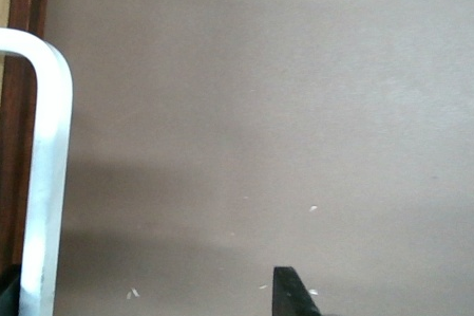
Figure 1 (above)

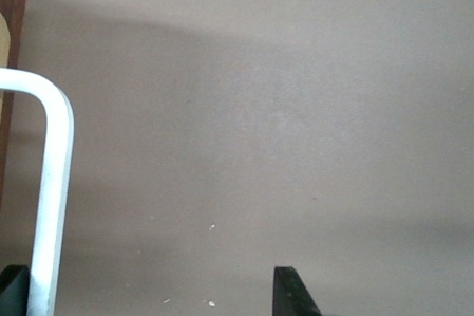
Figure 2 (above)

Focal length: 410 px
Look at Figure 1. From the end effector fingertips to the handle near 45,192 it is 6.3 cm.
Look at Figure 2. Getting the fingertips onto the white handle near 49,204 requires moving 3.4 cm left, 4.0 cm up and 2.2 cm back.
